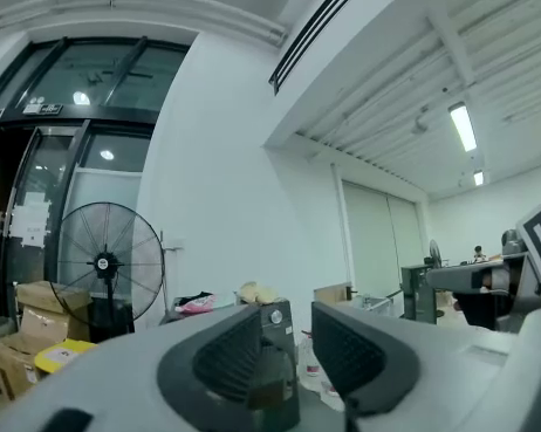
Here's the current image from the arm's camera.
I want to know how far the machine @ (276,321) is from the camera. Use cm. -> 77.5
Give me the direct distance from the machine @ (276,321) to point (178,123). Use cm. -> 188.8
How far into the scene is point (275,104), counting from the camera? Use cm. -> 171.9
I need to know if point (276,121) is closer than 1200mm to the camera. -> no
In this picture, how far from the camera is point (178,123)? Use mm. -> 1561
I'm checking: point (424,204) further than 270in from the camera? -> no
